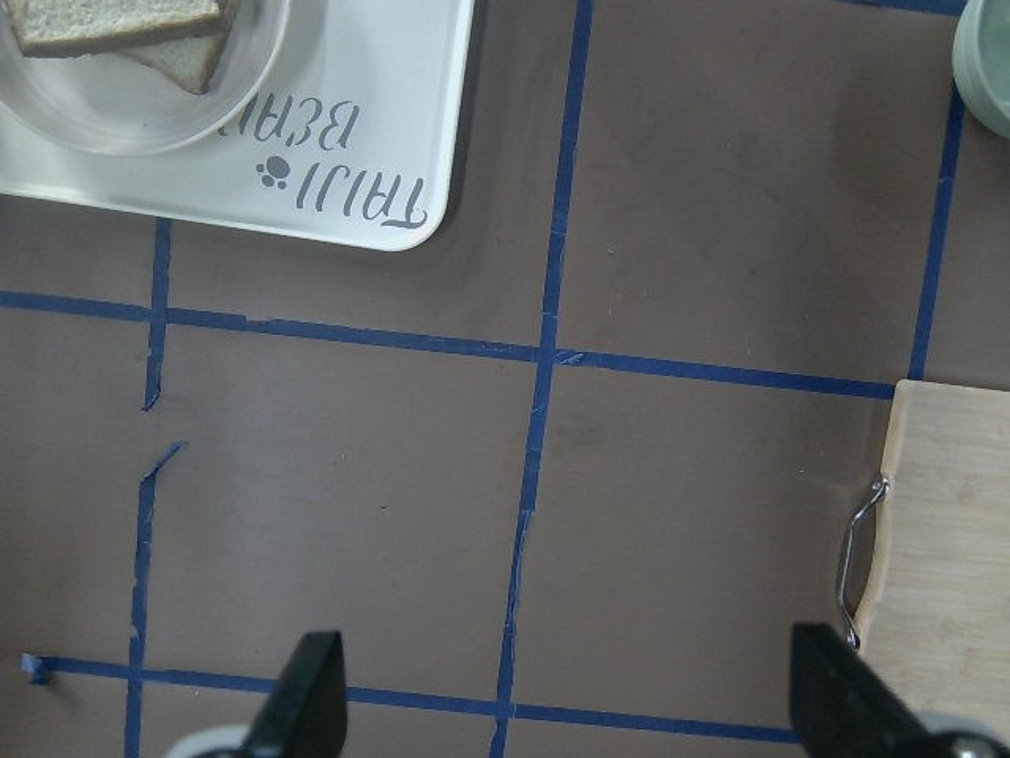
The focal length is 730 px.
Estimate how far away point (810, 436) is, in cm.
47.3
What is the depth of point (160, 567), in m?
0.474
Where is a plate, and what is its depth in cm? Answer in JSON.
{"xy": [103, 103], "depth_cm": 44.5}
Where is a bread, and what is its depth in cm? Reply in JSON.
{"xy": [51, 27], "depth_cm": 38.8}
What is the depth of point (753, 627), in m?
0.486
